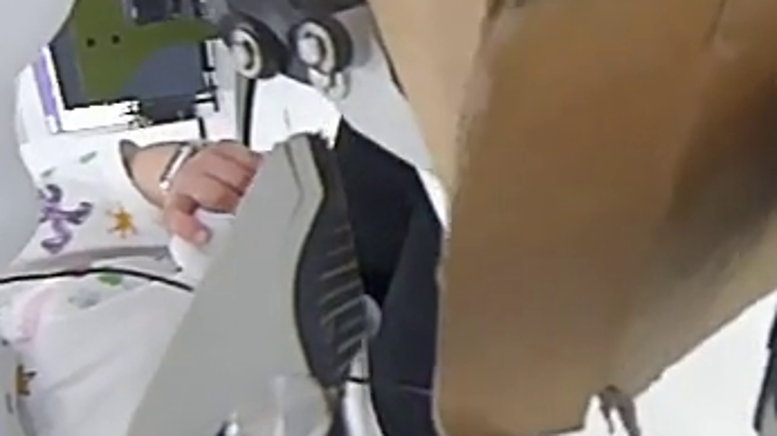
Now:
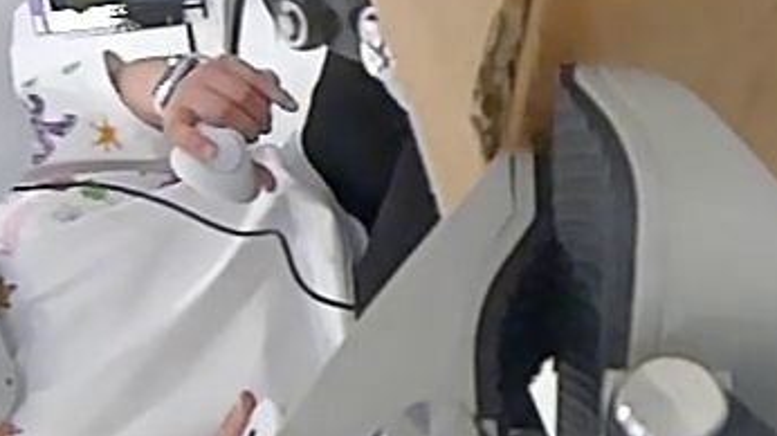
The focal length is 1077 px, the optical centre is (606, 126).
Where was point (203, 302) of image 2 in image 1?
hidden
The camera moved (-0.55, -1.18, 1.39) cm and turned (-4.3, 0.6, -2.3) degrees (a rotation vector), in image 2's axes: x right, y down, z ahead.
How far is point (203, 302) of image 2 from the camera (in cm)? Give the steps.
Same point in image 1: hidden, so can't triangulate
Depth by eye: about 84.8 cm
